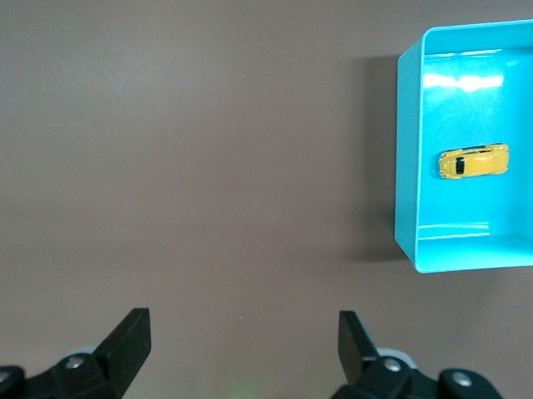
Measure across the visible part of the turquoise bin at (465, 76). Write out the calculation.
Real size: about 31.8 cm
Edges: (463, 26), (463, 269)
Apparent size = 269 - 26 = 243 px
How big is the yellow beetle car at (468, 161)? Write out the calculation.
Real size: about 10.1 cm
Edges: (439, 165), (508, 157)
Apparent size = sqrt((508 - 439)^2 + (165 - 157)^2) = 69 px
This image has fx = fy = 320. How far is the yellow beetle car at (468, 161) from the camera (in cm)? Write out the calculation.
Distance = focal length * real size / apparent size = 320 * 10.1 / 69 = 46.8 cm
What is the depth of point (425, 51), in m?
0.467
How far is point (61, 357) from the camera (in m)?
0.598
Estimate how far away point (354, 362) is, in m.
0.120
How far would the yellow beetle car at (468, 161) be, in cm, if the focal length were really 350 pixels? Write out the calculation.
Distance = focal length * real size / apparent size = 350 * 10.1 / 69 = 51.2 cm
